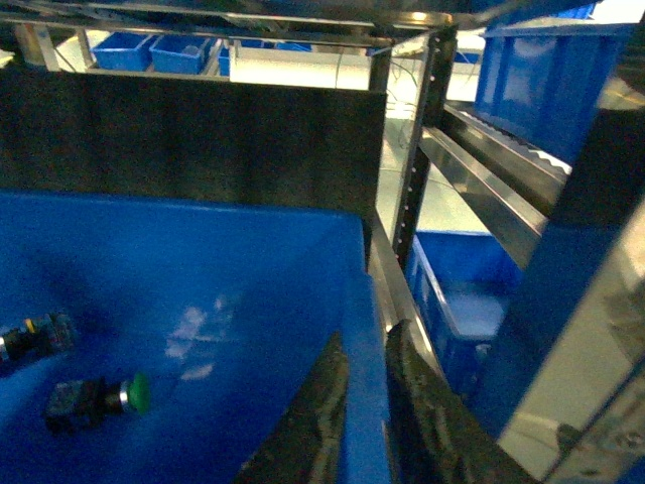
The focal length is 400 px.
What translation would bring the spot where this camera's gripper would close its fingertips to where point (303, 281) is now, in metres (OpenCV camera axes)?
(-0.033, 0.011, 0.307)

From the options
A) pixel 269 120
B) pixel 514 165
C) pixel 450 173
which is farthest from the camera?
pixel 450 173

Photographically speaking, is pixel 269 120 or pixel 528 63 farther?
pixel 528 63

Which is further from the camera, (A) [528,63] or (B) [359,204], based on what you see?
(A) [528,63]

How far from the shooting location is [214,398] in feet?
1.28

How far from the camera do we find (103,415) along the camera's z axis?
35.9cm

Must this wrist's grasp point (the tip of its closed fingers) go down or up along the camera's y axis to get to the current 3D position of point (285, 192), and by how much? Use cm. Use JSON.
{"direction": "up", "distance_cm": 7.7}

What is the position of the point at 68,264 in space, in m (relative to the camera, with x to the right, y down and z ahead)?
(-0.267, 0.018, 0.414)

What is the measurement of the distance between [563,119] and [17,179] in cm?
69.2

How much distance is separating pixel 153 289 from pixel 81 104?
189 millimetres

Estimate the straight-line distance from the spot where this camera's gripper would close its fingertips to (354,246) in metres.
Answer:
0.26

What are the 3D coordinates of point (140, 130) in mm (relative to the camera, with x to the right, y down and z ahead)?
(-171, -107, 368)

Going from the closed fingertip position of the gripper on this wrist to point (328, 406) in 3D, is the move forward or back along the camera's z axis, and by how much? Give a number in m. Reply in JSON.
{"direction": "back", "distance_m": 0.030}

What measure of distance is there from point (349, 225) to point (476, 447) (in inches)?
12.47

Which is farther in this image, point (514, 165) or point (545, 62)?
point (545, 62)

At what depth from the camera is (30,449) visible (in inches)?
13.40

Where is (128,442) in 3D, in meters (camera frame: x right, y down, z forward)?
(-0.173, 0.169, 0.348)

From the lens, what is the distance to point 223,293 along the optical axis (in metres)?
0.42

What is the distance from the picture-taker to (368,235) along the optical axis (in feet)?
1.35

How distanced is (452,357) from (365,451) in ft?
2.16

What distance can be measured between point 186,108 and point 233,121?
42 mm

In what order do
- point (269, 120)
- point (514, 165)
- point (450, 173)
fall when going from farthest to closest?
point (450, 173) > point (514, 165) > point (269, 120)

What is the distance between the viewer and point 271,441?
0.07 metres

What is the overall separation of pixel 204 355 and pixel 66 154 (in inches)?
9.49

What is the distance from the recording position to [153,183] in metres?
0.39

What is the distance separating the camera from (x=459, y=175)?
54.0 centimetres

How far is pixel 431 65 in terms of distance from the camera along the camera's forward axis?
2.496ft
